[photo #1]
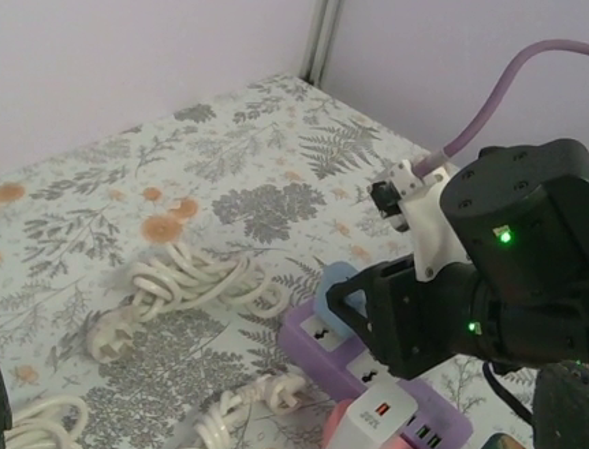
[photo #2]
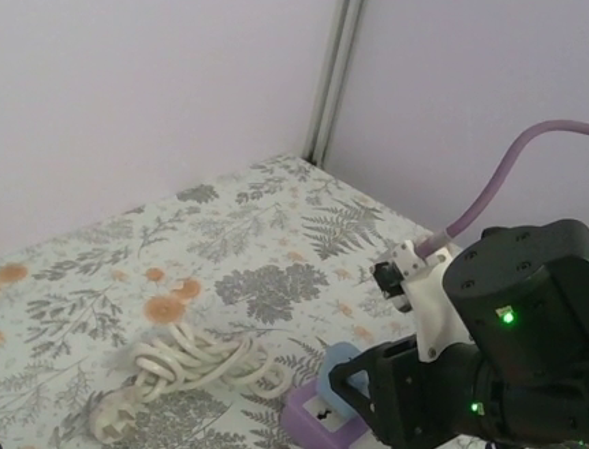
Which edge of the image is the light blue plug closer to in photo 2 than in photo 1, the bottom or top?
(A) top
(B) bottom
B

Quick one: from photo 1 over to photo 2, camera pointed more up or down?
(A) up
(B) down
A

